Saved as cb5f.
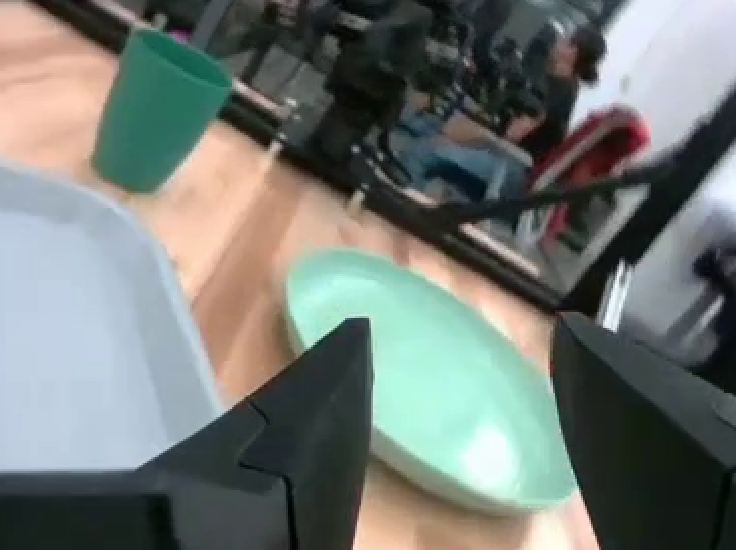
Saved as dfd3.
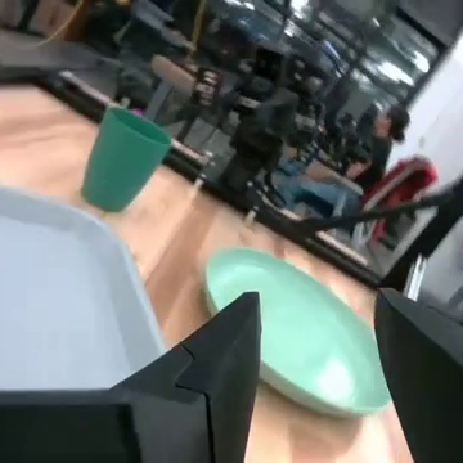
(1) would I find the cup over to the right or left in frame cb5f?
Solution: left
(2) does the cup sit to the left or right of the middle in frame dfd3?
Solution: left
